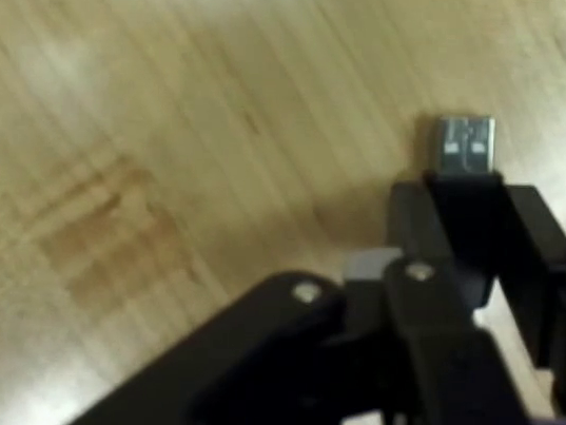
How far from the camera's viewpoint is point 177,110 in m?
0.165

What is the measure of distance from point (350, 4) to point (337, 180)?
3.9 centimetres

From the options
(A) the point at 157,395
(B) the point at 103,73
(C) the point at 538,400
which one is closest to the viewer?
(A) the point at 157,395

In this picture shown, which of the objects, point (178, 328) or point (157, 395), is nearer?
point (157, 395)

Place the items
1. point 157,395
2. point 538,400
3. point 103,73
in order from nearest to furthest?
point 157,395
point 103,73
point 538,400

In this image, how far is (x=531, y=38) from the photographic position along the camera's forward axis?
0.168m

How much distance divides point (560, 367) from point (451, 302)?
0.101 ft

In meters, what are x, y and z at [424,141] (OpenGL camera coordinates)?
(0.032, 0.016, -0.171)

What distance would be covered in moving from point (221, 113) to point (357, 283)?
5.4cm

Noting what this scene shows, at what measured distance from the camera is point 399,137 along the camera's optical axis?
0.559ft

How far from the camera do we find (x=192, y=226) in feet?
0.561

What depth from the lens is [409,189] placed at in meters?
0.159

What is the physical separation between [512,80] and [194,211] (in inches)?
3.02

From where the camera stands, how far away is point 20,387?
17.6 centimetres

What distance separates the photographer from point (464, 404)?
3.52 inches

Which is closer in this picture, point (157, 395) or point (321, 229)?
point (157, 395)

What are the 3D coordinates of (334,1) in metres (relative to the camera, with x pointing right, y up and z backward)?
(0.011, 0.045, -0.163)

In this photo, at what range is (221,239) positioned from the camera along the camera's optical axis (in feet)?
0.565

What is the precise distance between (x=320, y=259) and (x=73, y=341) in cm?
5.7

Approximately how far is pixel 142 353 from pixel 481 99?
0.310 feet

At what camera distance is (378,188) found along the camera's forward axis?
17.3 centimetres

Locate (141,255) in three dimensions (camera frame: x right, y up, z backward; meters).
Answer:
(-0.030, -0.009, -0.171)
